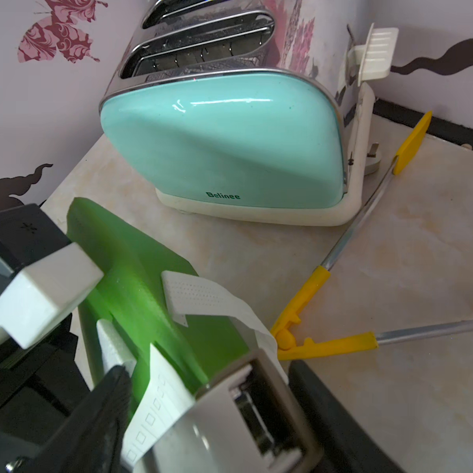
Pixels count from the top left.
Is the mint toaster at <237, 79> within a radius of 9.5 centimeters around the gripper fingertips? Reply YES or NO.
NO
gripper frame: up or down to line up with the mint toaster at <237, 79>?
up
